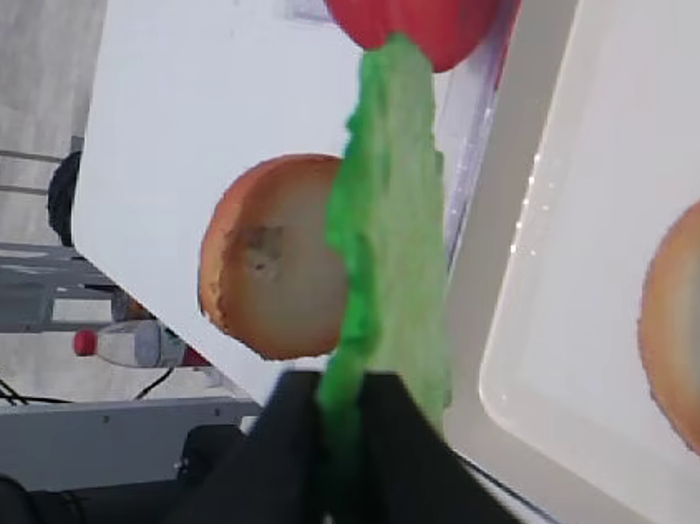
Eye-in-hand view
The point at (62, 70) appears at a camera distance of 326.4 cm.
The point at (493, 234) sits 33.3 cm from the camera.
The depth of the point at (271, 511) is 8.0 cm.
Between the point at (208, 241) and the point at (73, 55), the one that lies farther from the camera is the point at (73, 55).
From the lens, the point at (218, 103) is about 53.9 cm away.
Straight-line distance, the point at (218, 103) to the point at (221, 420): 62.6 cm.
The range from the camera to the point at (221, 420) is 107.3 cm.
